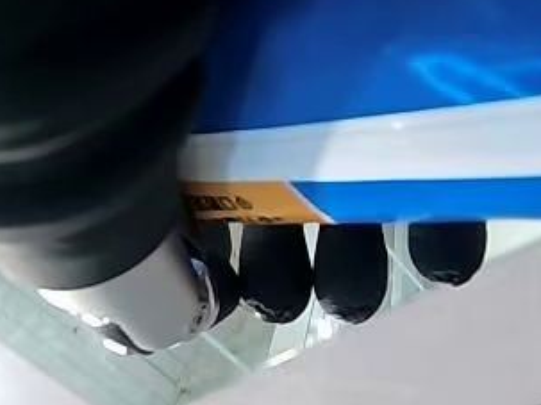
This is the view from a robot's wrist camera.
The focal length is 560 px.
**I'd like the distance from the camera to point column 399, row 31.
[1] 6.3 cm
[2] 3.1 cm
[3] 1.5 cm
[4] 12.9 cm**
[1] 6.3 cm

**Quick check: how far is point column 425, row 148 from point column 429, row 40?**
1.2 cm

**Which is farther from the spot the photo was taken from, point column 100, row 111 or point column 190, row 257?
[1] point column 190, row 257
[2] point column 100, row 111**
[1] point column 190, row 257

**Judging from the image, how far is point column 399, row 31 from point column 161, row 341?
[1] 16.3 cm
[2] 9.2 cm
[3] 28.9 cm
[4] 51.2 cm**
[2] 9.2 cm

**Let me know the depth of point column 375, row 131.
[1] 6.7 cm
[2] 10.9 cm**
[1] 6.7 cm

**checking depth order, point column 161, row 341 or point column 425, row 148 nearer the camera?
[1] point column 425, row 148
[2] point column 161, row 341**
[1] point column 425, row 148

